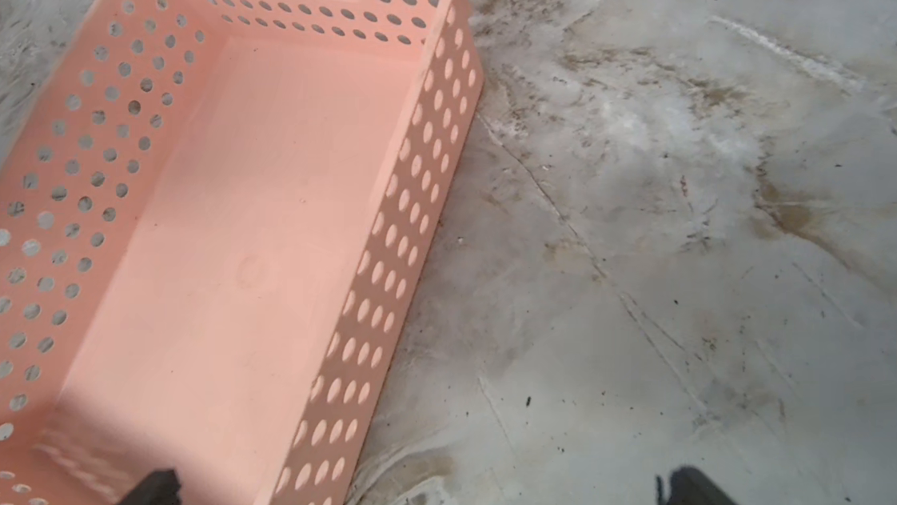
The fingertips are 14 centimetres off the table.
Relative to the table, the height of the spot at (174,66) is 3 centimetres.
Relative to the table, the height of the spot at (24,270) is 5 centimetres.
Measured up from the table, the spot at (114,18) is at 7 centimetres.
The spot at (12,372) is 3 centimetres above the table.
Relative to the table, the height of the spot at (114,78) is 6 centimetres.
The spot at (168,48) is 4 centimetres above the table.
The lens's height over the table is 24 centimetres.
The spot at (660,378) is 0 centimetres above the table.
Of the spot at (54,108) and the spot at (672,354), the spot at (672,354) is lower.
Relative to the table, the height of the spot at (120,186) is 2 centimetres.
